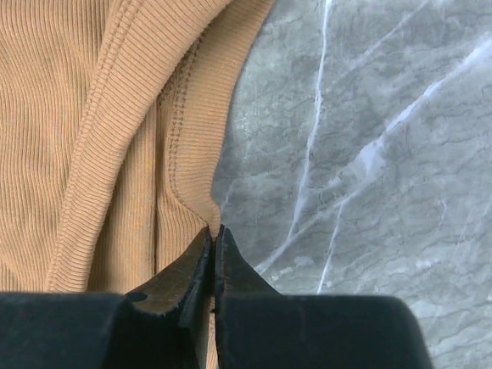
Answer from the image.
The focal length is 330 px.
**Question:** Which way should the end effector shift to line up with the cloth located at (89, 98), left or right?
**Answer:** left

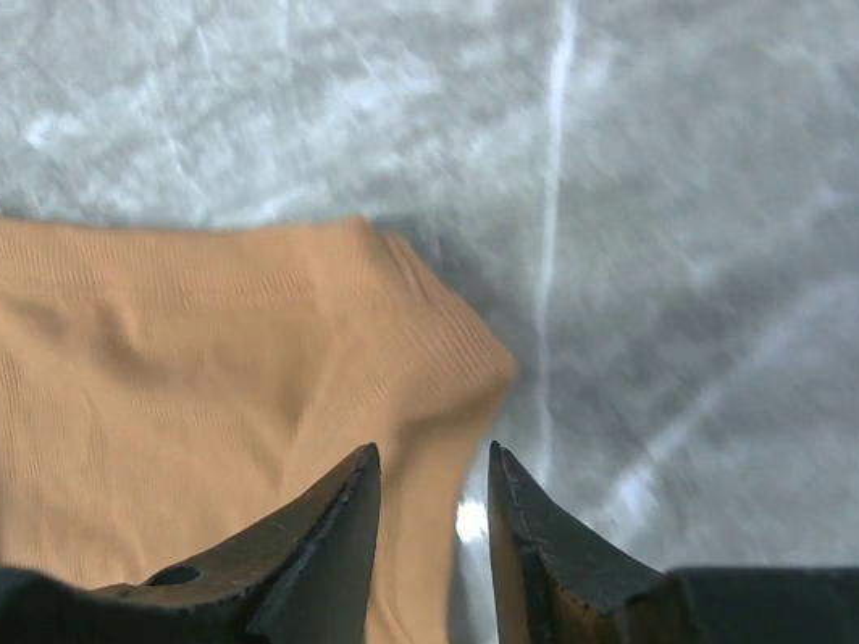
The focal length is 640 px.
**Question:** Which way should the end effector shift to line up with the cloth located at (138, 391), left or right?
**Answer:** left

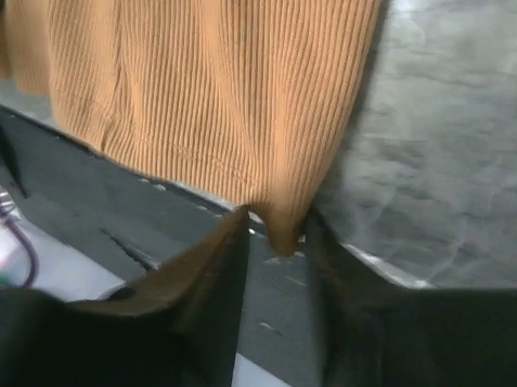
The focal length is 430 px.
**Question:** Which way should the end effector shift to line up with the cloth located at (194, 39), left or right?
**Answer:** left

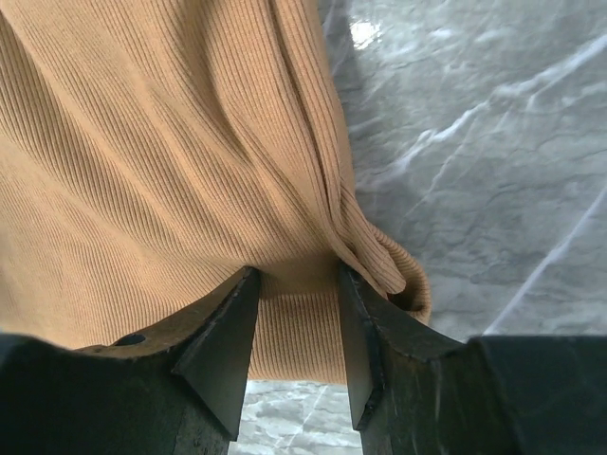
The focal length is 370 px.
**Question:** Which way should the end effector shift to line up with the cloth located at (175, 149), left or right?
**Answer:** left

